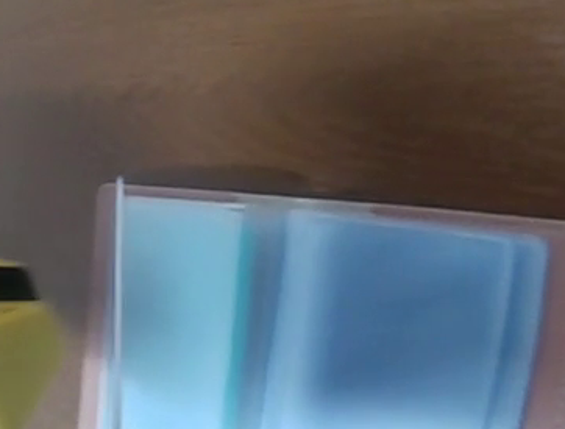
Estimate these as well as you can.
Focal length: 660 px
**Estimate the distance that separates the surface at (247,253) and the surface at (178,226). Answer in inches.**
1 inch

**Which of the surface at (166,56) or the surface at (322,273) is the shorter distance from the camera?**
the surface at (322,273)

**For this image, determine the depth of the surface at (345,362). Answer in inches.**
6 inches

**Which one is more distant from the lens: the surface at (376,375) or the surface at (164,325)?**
the surface at (164,325)

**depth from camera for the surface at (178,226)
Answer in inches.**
8 inches

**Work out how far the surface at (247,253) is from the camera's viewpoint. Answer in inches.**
7 inches

